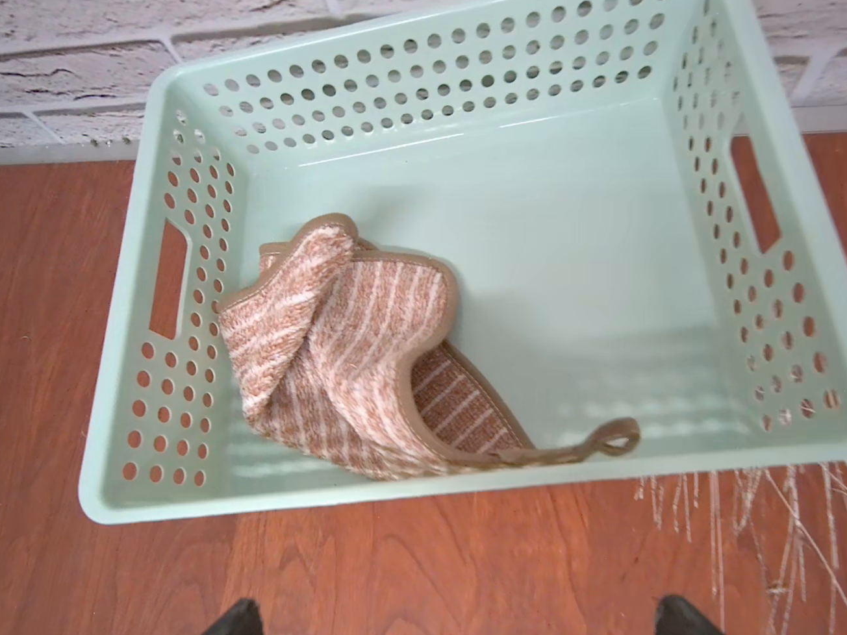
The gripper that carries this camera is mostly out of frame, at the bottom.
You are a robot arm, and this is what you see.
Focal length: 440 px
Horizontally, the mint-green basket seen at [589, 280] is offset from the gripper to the right.
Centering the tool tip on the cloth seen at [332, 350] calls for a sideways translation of 7.9 centimetres to the left.
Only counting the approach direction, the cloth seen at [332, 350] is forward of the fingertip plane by 16.8 centimetres.
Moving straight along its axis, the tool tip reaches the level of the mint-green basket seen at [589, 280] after 21.3 centimetres.
